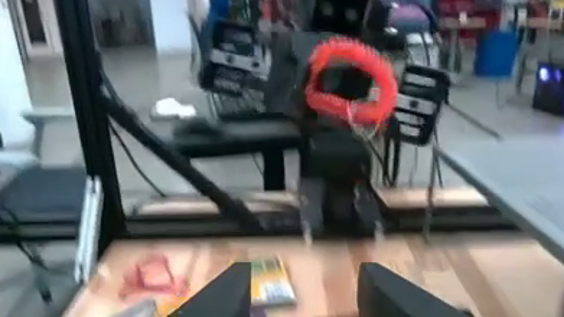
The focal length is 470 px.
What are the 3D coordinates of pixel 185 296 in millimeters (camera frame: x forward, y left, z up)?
(577, 123, -176)

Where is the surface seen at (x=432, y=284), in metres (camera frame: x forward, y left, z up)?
(0.595, -0.191, -0.162)

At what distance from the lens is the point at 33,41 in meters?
4.785

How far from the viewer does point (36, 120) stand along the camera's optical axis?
6.582 ft

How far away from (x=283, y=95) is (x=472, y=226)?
51.8 centimetres

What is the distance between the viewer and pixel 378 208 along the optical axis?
2.459 feet

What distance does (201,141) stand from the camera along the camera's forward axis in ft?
3.434

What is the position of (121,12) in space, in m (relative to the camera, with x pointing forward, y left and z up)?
(5.019, 1.703, 1.541)

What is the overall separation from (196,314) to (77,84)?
2.129 feet

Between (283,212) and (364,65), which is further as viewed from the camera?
(283,212)

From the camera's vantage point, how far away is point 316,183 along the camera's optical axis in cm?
72.0

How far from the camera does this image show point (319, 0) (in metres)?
0.369

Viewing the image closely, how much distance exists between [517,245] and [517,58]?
5189mm

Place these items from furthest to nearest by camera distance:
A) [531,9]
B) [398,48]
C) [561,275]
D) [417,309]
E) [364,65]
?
[531,9], [561,275], [398,48], [364,65], [417,309]

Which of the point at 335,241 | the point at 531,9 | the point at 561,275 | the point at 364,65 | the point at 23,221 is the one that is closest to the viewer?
the point at 364,65

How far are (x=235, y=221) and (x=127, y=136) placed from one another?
0.712ft

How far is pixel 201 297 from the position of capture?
81 mm

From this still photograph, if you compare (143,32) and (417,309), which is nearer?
(417,309)

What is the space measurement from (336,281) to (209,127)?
0.587 meters

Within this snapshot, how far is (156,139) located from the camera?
68.3 cm

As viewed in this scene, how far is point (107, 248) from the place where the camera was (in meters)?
0.706

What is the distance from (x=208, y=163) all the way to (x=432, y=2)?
0.567m

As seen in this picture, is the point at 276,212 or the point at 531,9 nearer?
the point at 276,212
